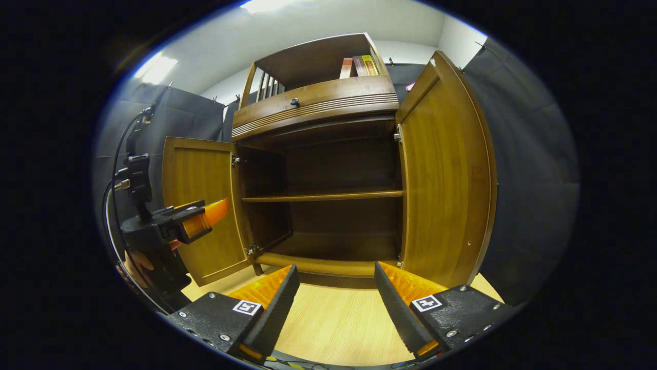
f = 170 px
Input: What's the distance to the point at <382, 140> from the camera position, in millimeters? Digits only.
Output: 741
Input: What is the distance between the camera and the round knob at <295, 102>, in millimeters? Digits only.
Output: 419
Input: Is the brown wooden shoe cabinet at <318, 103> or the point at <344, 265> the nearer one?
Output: brown wooden shoe cabinet at <318, 103>
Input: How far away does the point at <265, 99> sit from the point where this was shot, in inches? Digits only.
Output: 18.7
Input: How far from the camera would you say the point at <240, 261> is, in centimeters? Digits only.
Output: 51.6
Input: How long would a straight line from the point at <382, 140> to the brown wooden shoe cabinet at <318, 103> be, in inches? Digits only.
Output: 16.9
